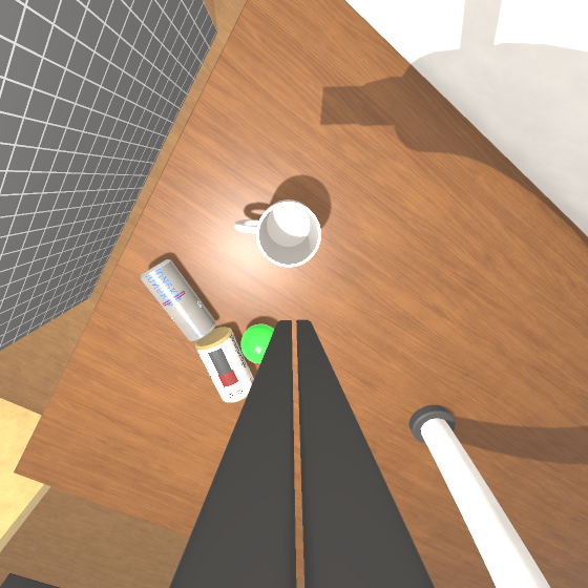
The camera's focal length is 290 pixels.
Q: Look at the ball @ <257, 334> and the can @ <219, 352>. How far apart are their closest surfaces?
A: approximately 0.2 in
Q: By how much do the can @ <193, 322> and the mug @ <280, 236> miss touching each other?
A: approximately 4.9 in
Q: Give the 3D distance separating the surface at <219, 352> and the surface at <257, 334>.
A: approximately 2.7 in
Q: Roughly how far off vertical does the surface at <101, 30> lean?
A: approximately 0°
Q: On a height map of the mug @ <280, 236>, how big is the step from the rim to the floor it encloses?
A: approximately 3.6 in
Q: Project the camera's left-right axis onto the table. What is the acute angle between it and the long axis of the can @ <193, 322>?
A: approximately 61°
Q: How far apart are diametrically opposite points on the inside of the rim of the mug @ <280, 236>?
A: approximately 3.0 in
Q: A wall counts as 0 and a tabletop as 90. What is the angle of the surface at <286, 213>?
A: approximately 90°
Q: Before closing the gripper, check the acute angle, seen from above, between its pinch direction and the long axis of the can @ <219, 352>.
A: approximately 74°
